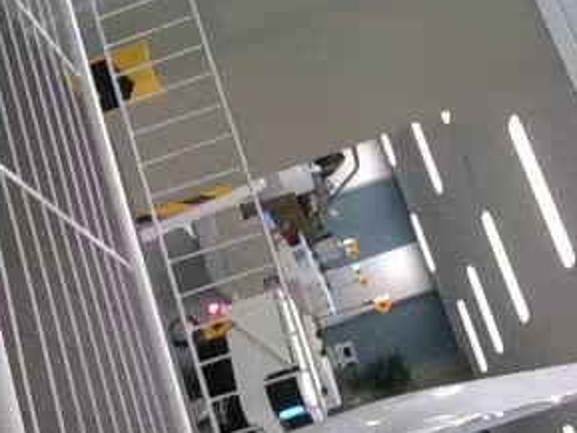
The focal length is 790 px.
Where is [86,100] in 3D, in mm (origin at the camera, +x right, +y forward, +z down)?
(-154, 618, -87)

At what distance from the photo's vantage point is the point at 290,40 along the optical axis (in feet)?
6.135

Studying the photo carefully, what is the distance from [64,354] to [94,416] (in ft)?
0.118

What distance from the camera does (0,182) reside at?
1.293 ft

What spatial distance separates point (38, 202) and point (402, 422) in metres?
0.253

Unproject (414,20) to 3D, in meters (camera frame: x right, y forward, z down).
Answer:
(0.304, 1.959, -0.468)

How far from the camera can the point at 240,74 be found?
6.341ft

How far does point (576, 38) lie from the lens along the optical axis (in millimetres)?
583

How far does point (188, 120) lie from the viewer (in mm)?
2037

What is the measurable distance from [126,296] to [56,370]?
169 mm

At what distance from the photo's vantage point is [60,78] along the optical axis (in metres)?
0.584

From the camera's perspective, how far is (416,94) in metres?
2.304

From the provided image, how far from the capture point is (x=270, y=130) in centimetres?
222.8

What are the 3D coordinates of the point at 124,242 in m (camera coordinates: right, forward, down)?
(-0.118, 0.575, 0.020)

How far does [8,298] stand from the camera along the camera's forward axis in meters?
0.350
